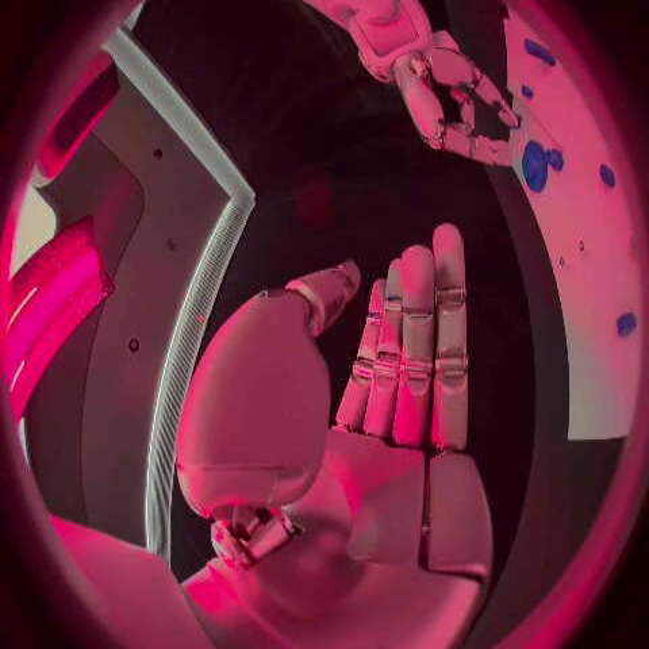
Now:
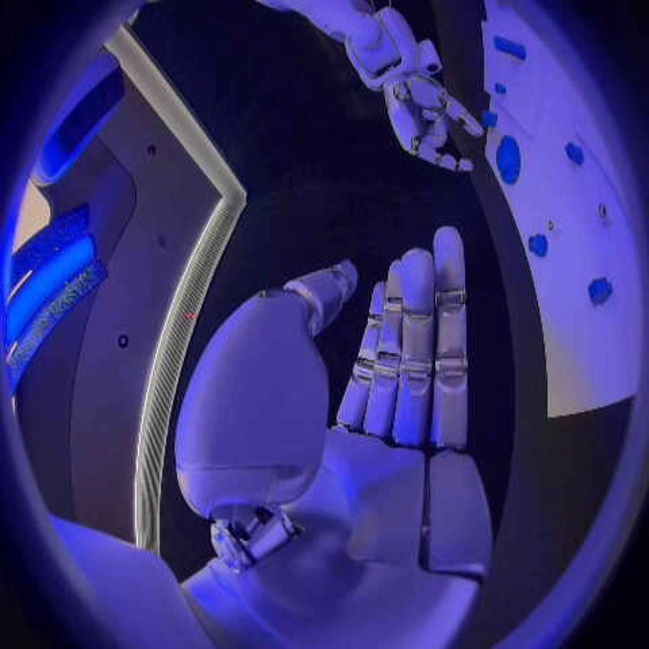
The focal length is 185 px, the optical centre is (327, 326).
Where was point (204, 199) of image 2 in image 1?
[212, 201]
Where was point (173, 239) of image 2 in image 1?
[182, 242]
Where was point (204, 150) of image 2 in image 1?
[211, 152]
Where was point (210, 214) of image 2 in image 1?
[218, 216]
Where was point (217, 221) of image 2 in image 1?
[225, 222]
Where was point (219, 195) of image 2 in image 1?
[227, 196]
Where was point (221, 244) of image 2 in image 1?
[230, 245]
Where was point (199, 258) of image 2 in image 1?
[208, 261]
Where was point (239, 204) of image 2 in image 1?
[248, 205]
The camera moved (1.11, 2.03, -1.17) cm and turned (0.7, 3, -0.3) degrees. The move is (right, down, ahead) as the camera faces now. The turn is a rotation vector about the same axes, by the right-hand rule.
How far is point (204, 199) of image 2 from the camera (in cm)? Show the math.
Same point in image 1: (212, 201)
Lens distortion: too large to triangulate
Depth ≈ 107.2 cm
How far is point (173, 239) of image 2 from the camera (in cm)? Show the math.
Same point in image 1: (182, 242)
Lens distortion: too large to triangulate
Depth ≈ 89.2 cm
